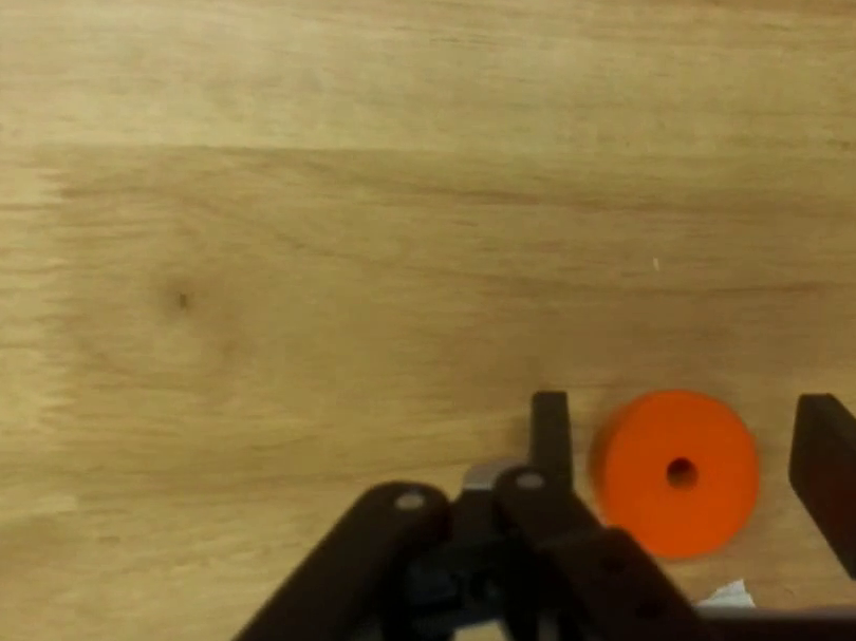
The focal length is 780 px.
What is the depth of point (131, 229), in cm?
16.2
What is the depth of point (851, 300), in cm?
18.8
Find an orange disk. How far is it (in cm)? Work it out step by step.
Pixel: (681, 504)
Edge pixels: (606, 421), (747, 521)
Apparent size = sqrt((747 - 606)**2 + (521 - 421)**2) = 173 px
Real size ~ 3.8 cm
Depth = focal length * real size / apparent size = 780 * 3.8 / 173 = 17.1 cm
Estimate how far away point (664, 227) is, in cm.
18.0
